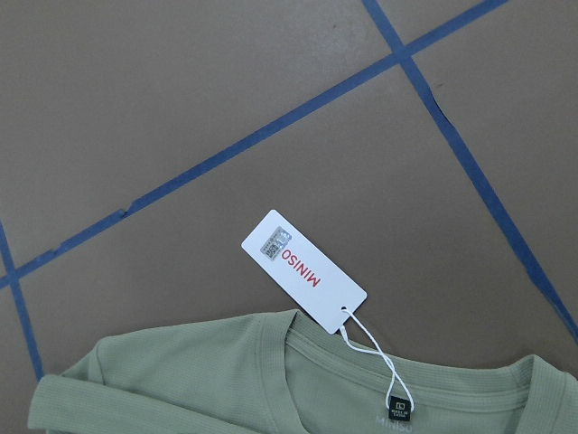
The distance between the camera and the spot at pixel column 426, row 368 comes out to 28.5 cm.
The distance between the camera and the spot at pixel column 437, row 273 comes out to 29.5 cm.
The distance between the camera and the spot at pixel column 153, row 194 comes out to 35.8 cm.
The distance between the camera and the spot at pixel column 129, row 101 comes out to 37.9 cm.
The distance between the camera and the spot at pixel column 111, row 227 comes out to 36.4 cm.
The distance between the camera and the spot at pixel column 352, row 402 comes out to 29.4 cm.
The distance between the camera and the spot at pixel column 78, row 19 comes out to 41.1 cm.
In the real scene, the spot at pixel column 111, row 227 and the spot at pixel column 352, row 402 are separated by 24.4 cm, point to point.
